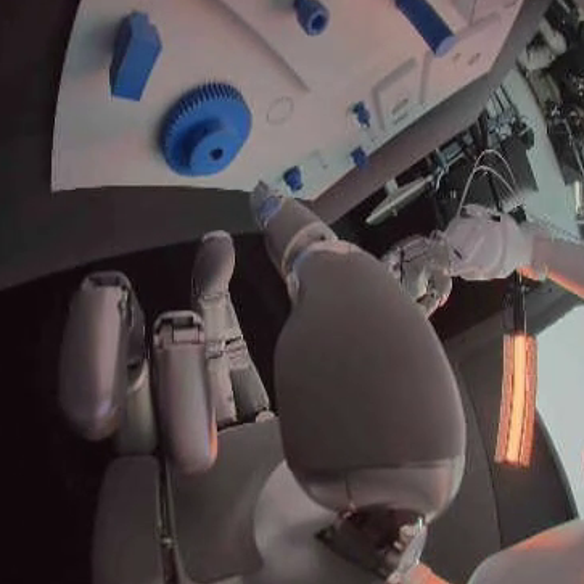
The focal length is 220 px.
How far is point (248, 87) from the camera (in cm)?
11.4
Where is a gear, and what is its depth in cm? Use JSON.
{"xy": [205, 127], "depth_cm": 10.6}
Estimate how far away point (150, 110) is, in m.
0.091
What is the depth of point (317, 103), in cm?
15.7
